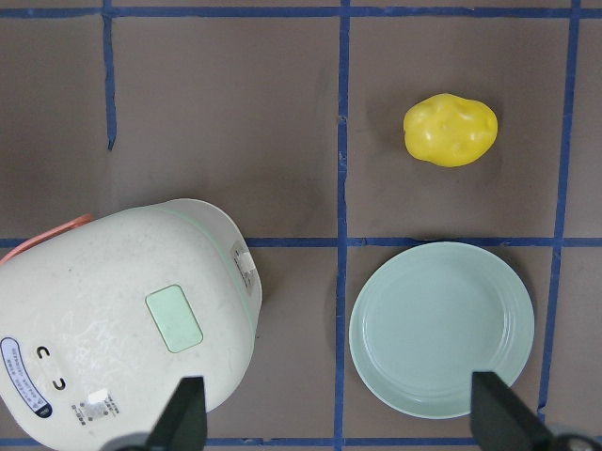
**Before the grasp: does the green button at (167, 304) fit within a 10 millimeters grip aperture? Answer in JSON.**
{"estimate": false}

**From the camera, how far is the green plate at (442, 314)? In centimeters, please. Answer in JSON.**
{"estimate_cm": 49}

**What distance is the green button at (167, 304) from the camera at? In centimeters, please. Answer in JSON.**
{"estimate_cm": 30}

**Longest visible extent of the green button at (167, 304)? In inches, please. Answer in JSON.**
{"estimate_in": 2}

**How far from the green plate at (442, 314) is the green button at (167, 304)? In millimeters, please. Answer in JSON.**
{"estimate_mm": 318}

